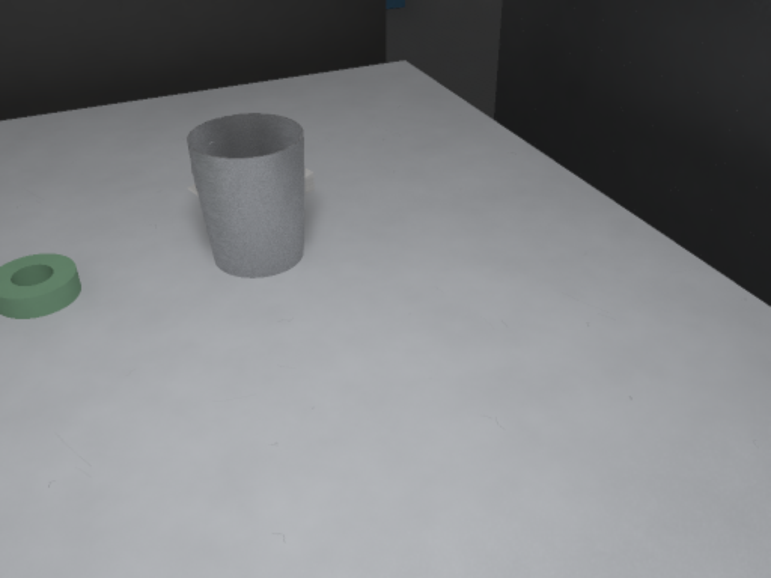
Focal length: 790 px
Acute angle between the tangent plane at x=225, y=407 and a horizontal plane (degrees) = 0
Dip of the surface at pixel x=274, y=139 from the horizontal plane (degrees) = 87
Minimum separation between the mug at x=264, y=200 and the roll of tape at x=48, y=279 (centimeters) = 10.7
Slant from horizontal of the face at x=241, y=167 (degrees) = 88
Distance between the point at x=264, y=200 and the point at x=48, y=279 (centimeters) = 18.2
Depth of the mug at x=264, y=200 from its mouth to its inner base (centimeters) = 10.4
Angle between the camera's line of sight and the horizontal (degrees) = 34
